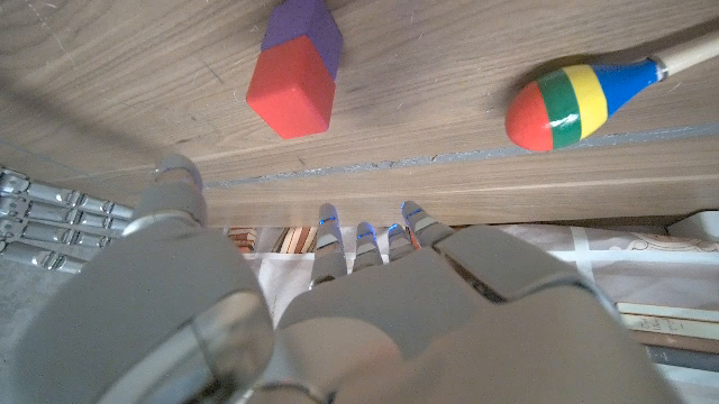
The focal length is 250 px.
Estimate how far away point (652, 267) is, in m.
0.38
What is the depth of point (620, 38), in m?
0.18
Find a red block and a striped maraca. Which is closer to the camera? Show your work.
Red block: at (293, 95), depth ≈ 15.0 cm
Striped maraca: at (563, 101), depth ≈ 18.1 cm
Comparison: 15.0 < 18.1
Answer: red block
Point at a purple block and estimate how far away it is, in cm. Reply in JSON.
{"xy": [300, 27], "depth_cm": 16.1}
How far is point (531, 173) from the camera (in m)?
0.34
